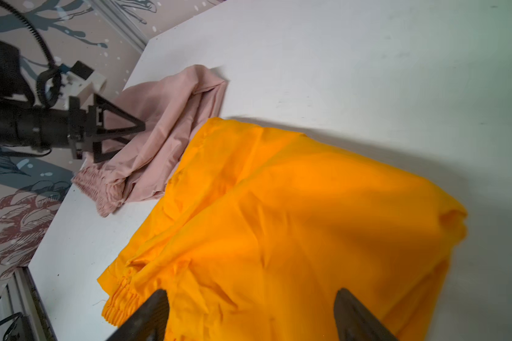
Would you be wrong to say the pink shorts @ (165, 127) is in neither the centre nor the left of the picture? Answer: Yes
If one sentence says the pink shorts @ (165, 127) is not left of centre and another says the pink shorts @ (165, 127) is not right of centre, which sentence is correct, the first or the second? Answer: The second
